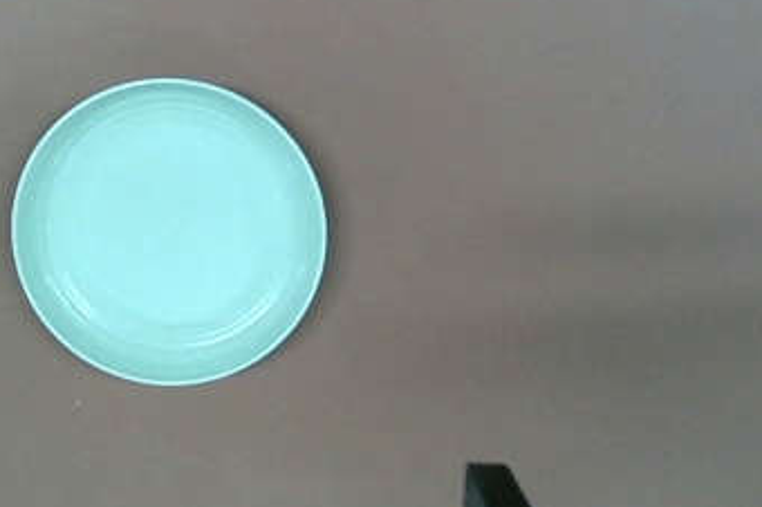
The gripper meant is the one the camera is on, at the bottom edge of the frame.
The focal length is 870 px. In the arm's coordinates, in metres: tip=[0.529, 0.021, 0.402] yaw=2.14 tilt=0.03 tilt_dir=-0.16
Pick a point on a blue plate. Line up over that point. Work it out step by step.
Blue plate: at (166, 218)
Going straight down, the gripper lands at: (262, 176)
Gap right in the image ≈ -0.063 m
Gap up in the image ≈ -0.028 m
Image right, in the arm's axes = (cos(yaw), sin(yaw)) = (cos(2.14), sin(2.14)) = (-0.539, 0.842)
Image up, in the arm's axes = (-sin(yaw), cos(yaw)) = (-0.842, -0.539)
Move = gap right × image right + gap up × image up = -0.063 × (-0.539, 0.842) + (-0.028) × (-0.842, -0.539) = (0.058, -0.038) m
Target = tip + move = (0.529, 0.021) + (0.058, -0.038) = (0.587, -0.017) m
Length of the move = √(0.058² + (-0.038)²) = 0.069 m
Lined up before moving (within 0.02 m)? 0.069 ≥ 0.02, so no
